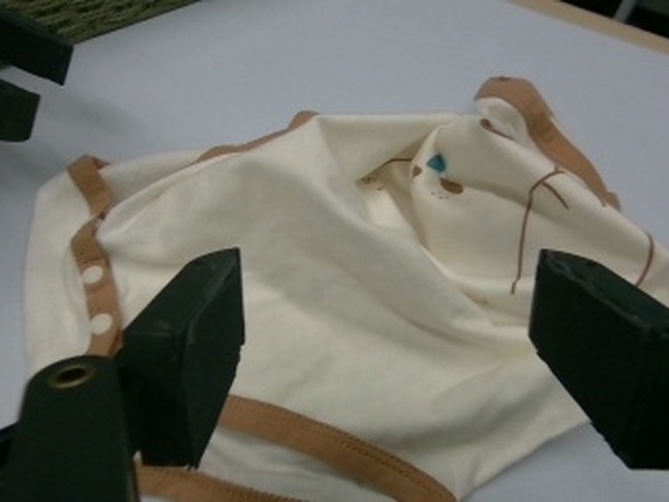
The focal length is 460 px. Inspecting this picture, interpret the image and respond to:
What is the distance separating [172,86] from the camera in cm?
30.5

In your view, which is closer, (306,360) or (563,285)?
(563,285)

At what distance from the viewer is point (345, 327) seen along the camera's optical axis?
19.8 cm

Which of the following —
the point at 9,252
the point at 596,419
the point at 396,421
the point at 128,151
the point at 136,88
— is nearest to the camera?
the point at 596,419

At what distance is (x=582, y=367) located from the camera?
0.266 ft

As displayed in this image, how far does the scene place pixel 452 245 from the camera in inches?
8.58

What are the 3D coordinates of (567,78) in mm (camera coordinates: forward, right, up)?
(330, 174, 128)

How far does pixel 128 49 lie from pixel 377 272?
26.8 centimetres

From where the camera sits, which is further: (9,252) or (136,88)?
(136,88)

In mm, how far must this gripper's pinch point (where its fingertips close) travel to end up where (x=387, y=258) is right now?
71

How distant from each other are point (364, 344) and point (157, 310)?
0.13 meters

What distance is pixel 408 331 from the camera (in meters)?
0.20

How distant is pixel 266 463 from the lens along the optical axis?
0.16 meters

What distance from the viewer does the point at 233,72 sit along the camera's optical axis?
12.54 inches

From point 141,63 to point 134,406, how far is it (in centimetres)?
31.5

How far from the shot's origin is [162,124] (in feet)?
0.92

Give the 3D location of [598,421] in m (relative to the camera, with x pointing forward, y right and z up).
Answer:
(0.077, 0.046, -0.030)

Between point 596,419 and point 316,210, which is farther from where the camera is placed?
point 316,210

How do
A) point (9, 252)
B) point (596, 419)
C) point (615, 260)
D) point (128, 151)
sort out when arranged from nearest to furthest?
point (596, 419) → point (615, 260) → point (9, 252) → point (128, 151)

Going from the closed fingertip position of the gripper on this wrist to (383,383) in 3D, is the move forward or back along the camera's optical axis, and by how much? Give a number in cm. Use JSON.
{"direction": "forward", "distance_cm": 7.1}

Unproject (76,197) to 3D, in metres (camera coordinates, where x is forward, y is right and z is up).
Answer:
(0.237, -0.133, 0.027)

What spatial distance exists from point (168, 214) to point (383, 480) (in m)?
0.14

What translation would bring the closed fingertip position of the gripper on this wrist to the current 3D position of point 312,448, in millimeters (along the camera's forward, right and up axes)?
(50, -20, -64)

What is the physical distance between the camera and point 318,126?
7.67 inches

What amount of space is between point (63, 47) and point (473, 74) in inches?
10.20

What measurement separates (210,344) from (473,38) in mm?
367

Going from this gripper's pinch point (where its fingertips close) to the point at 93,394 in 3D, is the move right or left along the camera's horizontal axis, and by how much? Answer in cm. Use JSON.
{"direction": "left", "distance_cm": 4.4}
